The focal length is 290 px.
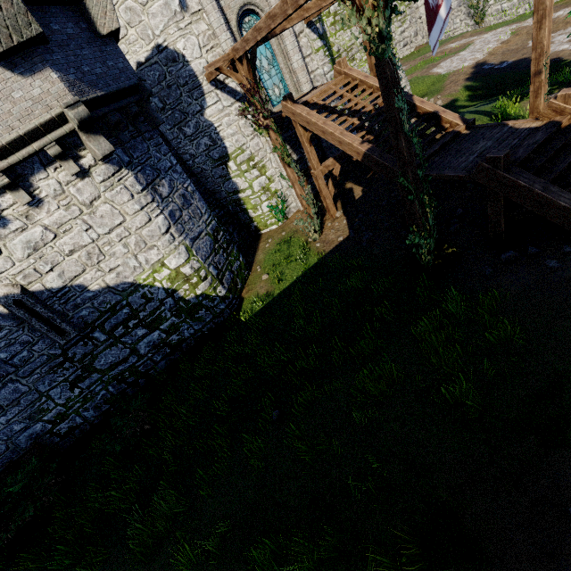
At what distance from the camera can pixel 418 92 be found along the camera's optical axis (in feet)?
68.8

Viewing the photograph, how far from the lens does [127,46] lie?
39.6ft

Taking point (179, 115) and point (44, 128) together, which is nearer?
point (44, 128)

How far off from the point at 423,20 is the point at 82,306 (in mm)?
40213

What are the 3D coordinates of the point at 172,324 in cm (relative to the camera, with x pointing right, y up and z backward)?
(-452, -155, -1142)

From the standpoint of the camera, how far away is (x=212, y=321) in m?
12.3

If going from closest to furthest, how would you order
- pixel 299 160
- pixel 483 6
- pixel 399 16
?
1. pixel 299 160
2. pixel 483 6
3. pixel 399 16

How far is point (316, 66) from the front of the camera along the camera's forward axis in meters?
14.7

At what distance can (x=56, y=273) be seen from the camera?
898 cm

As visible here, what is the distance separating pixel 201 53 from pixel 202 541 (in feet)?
54.3

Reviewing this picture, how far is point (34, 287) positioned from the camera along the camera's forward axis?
8.82 metres

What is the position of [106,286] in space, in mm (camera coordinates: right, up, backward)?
(-6138, -46, -9797)

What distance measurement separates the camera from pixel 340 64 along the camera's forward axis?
12031 mm

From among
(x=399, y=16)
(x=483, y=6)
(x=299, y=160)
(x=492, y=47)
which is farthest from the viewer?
(x=399, y=16)

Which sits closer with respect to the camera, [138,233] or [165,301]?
[138,233]

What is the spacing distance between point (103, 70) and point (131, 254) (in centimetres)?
552

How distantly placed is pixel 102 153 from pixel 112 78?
105 inches

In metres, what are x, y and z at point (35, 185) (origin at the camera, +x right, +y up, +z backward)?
(-7.04, 2.82, -8.03)

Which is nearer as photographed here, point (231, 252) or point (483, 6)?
point (231, 252)

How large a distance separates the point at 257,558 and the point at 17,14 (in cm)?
1172

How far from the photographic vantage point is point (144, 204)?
958 cm

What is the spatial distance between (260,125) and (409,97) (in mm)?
5685

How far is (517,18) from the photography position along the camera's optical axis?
876 inches
